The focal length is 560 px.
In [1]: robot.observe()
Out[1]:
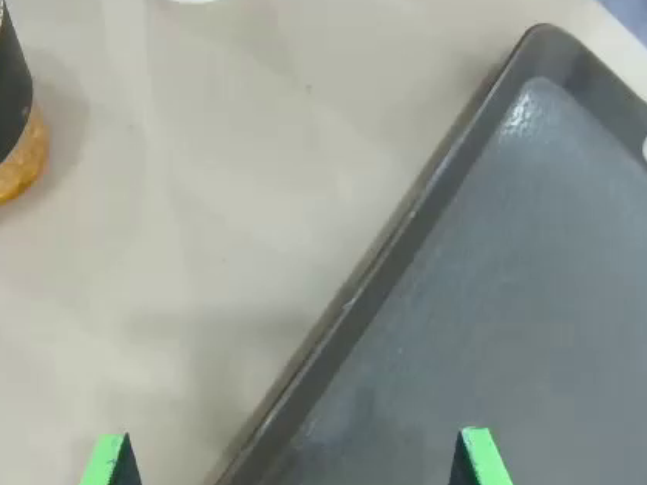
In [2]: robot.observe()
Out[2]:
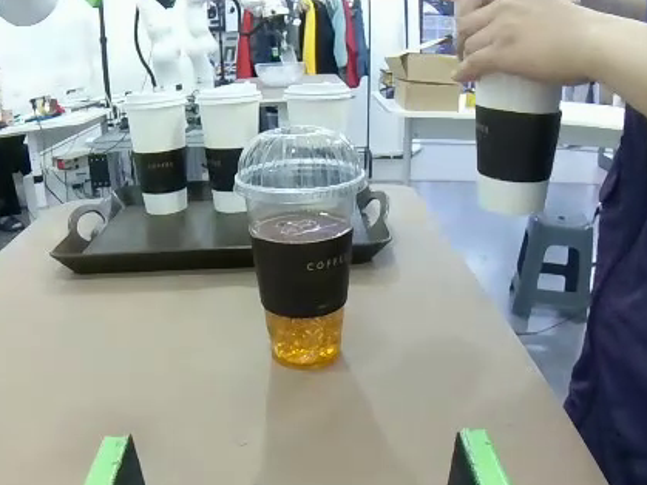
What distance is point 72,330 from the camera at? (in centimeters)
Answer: Somewhere near 48 centimeters.
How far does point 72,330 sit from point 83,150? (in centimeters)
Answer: Straight line: 236 centimeters.
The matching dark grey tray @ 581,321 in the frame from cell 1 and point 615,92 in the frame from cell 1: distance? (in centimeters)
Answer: It comes to 14 centimeters.
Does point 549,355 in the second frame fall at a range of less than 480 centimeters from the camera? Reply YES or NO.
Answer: YES
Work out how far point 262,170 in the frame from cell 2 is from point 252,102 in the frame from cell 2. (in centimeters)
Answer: That's roughly 38 centimeters.
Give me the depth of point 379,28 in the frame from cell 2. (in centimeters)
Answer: Estimated at 468 centimeters.
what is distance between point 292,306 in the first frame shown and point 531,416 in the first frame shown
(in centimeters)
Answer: Approximately 14 centimeters.
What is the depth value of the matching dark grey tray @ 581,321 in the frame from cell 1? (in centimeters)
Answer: Its depth is about 28 centimeters.
